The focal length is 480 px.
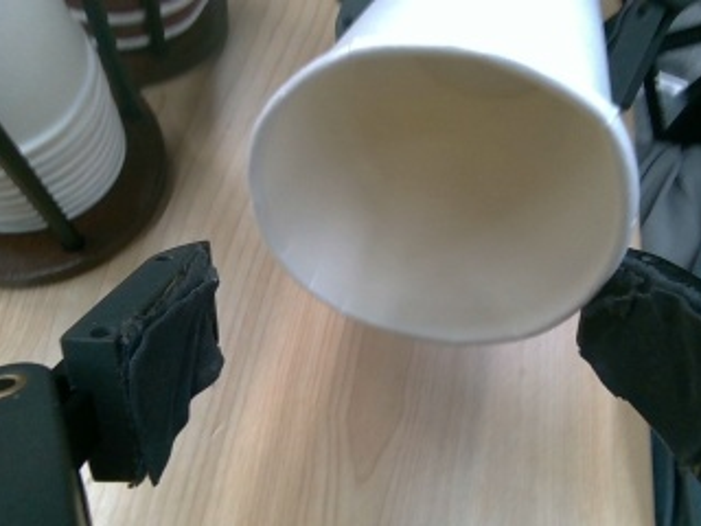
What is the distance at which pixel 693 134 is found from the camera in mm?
382

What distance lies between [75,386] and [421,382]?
155 mm

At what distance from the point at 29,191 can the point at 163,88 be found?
11.1 centimetres

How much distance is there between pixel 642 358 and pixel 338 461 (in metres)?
0.13

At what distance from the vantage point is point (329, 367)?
0.20 metres

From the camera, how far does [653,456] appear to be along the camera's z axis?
0.21 metres

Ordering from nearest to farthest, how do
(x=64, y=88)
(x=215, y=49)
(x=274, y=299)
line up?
(x=64, y=88)
(x=274, y=299)
(x=215, y=49)

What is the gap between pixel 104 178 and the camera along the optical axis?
0.19 metres

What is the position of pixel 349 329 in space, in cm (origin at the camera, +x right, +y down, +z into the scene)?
(0.0, 2.8, 20.3)

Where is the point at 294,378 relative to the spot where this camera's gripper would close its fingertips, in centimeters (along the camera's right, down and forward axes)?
(-3.2, 4.4, 7.9)

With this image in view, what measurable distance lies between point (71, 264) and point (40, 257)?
1.1 cm

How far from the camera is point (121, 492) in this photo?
0.539ft

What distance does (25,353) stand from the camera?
175mm

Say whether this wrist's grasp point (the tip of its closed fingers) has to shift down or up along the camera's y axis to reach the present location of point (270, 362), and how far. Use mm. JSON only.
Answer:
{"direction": "down", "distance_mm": 38}

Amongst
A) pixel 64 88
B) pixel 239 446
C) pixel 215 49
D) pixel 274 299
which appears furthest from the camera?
pixel 215 49

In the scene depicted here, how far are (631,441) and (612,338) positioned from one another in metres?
0.16

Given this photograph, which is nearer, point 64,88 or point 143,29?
point 64,88

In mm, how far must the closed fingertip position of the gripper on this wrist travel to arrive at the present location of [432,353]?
104

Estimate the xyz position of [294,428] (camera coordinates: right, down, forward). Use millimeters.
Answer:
(-22, 64, 183)

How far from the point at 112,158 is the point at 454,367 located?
164mm

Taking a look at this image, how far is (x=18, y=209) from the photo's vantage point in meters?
0.17

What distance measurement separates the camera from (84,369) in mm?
64

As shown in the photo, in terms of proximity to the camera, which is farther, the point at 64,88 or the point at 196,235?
the point at 196,235

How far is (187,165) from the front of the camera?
0.713 ft

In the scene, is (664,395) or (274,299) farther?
(274,299)

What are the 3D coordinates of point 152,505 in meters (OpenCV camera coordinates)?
(-0.069, 0.084, 0.165)

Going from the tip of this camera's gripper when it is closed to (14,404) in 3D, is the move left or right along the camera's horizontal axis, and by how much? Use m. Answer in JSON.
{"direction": "left", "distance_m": 0.050}
